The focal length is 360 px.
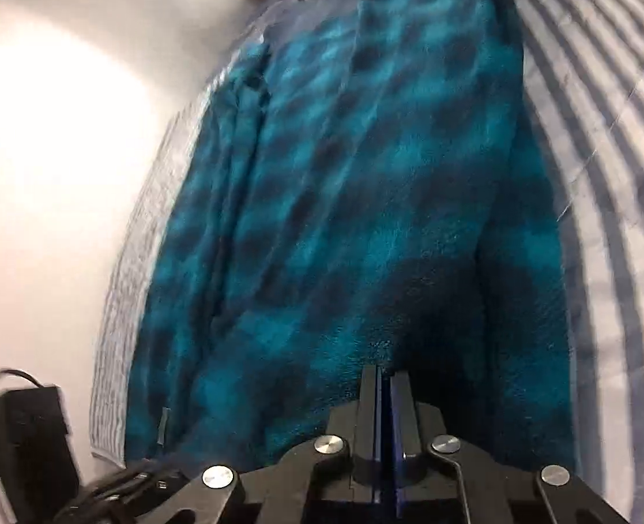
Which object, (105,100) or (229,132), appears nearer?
(229,132)

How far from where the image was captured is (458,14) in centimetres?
19.5

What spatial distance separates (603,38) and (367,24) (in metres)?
0.20

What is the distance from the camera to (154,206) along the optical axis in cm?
54.0

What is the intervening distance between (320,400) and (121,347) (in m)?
0.42

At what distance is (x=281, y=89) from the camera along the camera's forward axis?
13.48 inches

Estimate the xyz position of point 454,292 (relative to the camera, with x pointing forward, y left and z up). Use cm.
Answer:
(13.4, -5.2, -1.2)

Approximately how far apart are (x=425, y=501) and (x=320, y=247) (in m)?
0.15

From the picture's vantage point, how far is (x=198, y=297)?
268 mm

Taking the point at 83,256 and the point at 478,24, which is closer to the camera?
the point at 478,24

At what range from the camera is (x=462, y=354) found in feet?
0.42

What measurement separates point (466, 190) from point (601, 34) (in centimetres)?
15.6

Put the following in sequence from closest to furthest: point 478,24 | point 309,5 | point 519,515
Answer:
point 519,515, point 478,24, point 309,5

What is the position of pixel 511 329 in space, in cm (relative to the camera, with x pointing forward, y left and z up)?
(12.5, -7.5, -2.7)

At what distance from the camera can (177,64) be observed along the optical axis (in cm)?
78.8

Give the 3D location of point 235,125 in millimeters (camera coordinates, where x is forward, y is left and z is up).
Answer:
(346, 94, 142)

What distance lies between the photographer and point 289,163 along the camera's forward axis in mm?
269

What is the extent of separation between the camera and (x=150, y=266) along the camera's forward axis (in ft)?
1.46

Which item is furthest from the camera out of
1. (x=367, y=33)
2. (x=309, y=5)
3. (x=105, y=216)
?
(x=105, y=216)

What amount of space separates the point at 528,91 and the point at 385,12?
0.16 m

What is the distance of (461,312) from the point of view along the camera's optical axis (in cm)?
13.2
